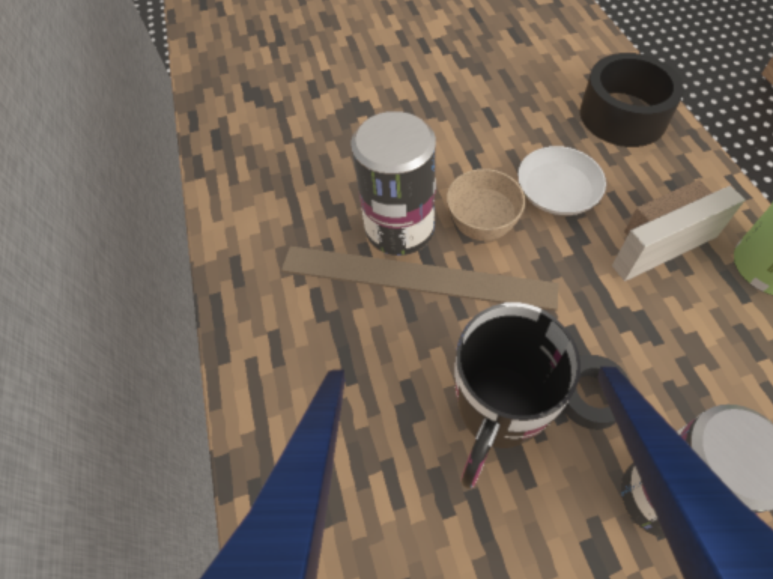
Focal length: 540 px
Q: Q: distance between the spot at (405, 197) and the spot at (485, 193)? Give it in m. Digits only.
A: 0.131
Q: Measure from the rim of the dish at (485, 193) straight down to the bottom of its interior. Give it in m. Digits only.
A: 0.021
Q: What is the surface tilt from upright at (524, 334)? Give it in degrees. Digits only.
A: 2
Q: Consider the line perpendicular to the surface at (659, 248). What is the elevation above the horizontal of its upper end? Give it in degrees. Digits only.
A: 1
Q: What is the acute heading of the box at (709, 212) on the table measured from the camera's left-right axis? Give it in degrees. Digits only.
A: 24
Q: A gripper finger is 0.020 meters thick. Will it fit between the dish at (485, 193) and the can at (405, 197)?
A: no
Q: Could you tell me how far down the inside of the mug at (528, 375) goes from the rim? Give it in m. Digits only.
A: 0.095
